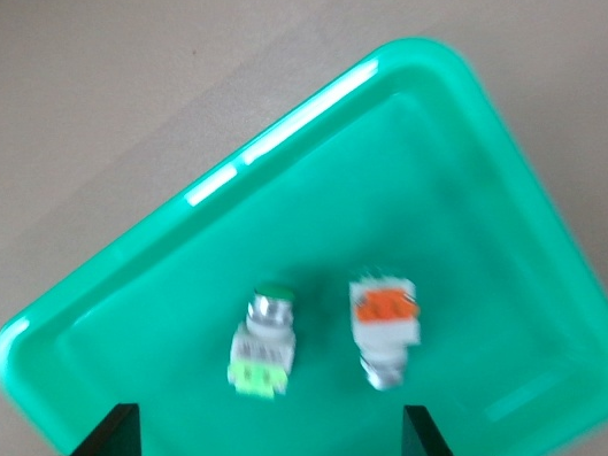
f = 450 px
Question: How far does the camera sit from the spot at pixel [552, 411], in cm? Round it.
Answer: 28 centimetres.

Question: How far does the camera sit from the spot at pixel [590, 408], in cm? Round it.
Answer: 27 centimetres.

Question: How far does the camera sit from the spot at pixel [523, 168], in cm? Round it.
Answer: 25 centimetres.

Question: How far does the camera sit from the spot at pixel [531, 315], in cm? Round it.
Answer: 29 centimetres.

Question: How far does the camera sit from the spot at pixel [167, 240], in cm? Round it.
Answer: 26 centimetres.

